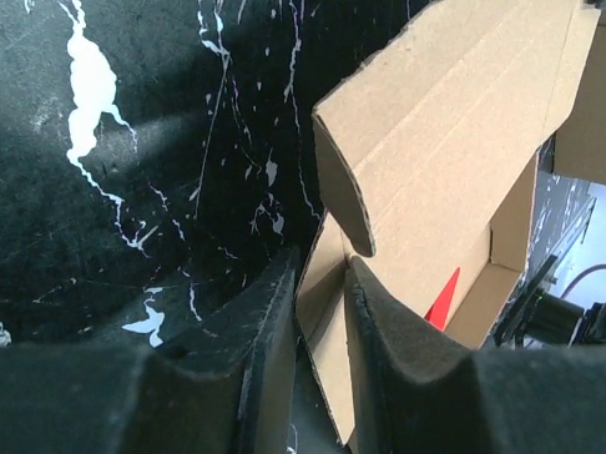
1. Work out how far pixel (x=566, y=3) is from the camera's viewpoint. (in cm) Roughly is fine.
21 cm
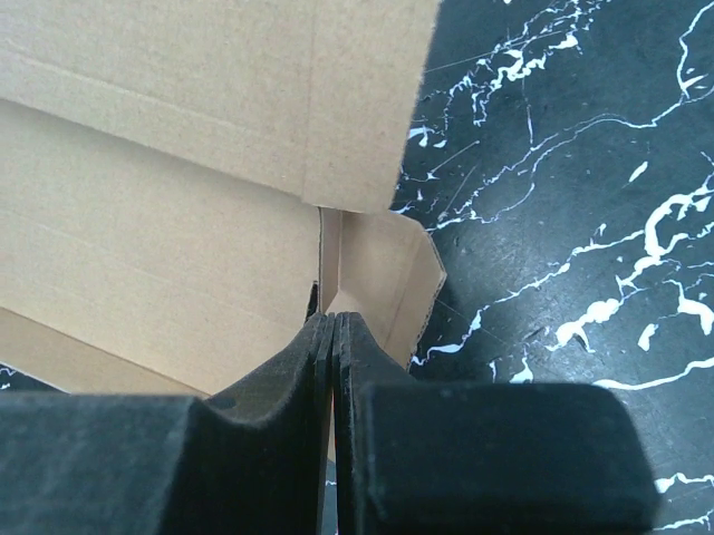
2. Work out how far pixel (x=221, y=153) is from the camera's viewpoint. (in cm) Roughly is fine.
12 cm
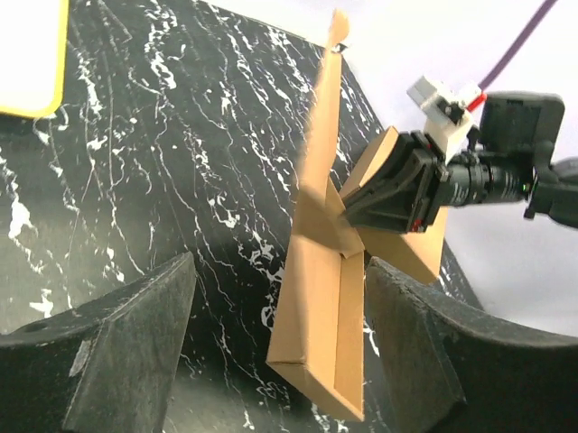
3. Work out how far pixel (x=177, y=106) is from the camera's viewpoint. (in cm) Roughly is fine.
42 cm
